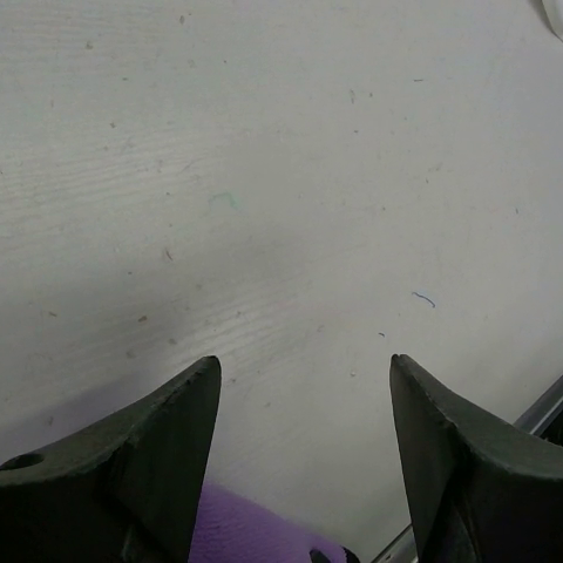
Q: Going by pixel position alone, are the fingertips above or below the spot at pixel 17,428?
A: In the image, the fingertips are above the spot at pixel 17,428.
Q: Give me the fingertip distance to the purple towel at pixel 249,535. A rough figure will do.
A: Close to 106mm.
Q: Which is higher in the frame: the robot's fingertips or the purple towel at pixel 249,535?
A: In the frame, the robot's fingertips appear higher than the purple towel at pixel 249,535.
